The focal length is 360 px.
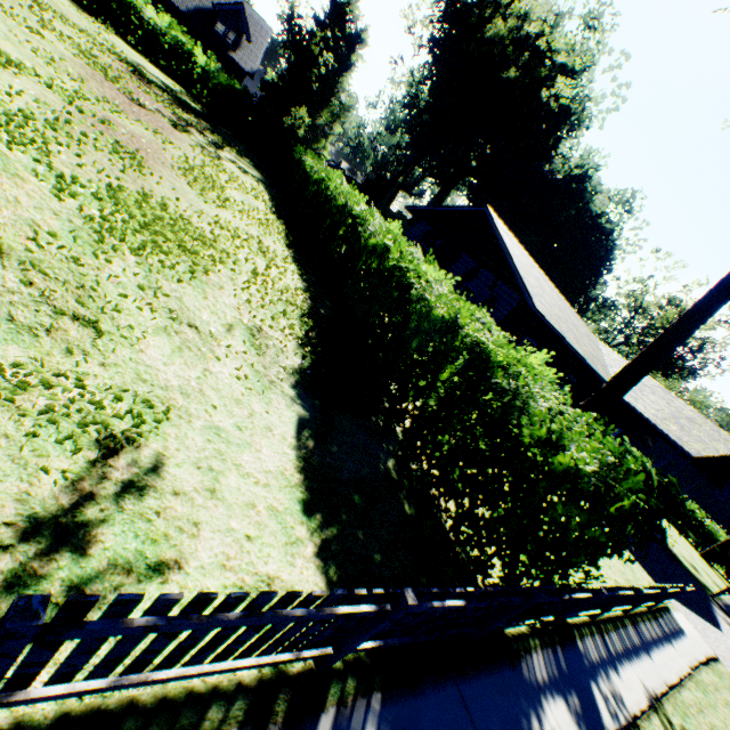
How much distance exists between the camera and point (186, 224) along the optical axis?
6773 mm

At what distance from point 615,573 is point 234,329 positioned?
1351 centimetres

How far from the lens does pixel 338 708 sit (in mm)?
3191

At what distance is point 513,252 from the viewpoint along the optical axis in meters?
16.3

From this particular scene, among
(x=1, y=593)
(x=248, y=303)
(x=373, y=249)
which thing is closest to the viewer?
(x=1, y=593)

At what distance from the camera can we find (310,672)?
10.9ft

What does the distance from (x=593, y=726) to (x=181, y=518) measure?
21.4ft

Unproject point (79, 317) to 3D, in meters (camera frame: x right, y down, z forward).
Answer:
(-3.30, -0.55, 4.21)

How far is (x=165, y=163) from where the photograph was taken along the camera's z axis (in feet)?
29.1

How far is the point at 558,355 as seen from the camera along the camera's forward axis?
18.0 meters

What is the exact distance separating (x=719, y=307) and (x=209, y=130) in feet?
68.7

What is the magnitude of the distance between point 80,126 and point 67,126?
374 millimetres

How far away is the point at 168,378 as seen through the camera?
4707 mm

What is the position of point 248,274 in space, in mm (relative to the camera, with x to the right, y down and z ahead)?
(-2325, -1803, 7258)

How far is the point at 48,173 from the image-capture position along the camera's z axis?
4984 millimetres

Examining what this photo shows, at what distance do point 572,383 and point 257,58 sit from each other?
3733cm

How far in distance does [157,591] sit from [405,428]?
4605 millimetres

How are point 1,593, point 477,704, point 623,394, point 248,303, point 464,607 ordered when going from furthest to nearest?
point 623,394, point 248,303, point 477,704, point 464,607, point 1,593

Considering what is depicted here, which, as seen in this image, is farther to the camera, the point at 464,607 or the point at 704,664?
the point at 704,664

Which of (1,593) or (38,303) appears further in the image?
(38,303)

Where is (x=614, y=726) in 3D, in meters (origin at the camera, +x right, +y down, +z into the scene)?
(3.81, 5.52, 5.59)

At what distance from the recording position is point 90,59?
11.9 m

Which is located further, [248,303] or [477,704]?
[248,303]
